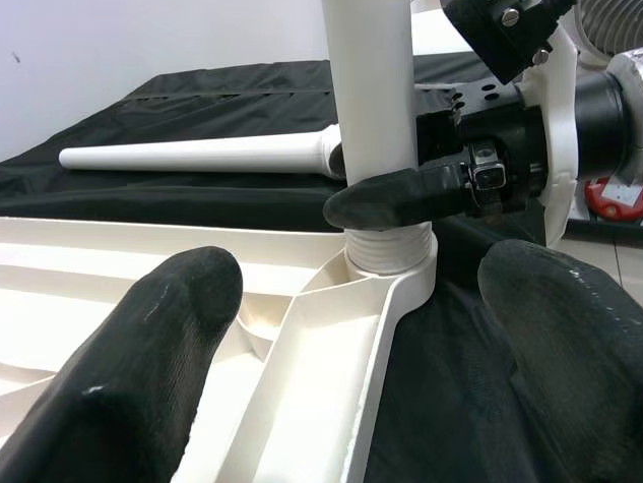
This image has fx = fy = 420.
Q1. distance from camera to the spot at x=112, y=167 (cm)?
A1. About 47 cm.

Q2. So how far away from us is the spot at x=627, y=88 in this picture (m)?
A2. About 0.16 m.

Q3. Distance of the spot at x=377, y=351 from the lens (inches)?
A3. About 8 in.

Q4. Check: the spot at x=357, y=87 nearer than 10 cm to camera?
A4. No.

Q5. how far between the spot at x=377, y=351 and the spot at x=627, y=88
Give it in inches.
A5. About 6 in.

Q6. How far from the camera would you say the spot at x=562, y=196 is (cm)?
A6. About 18 cm.

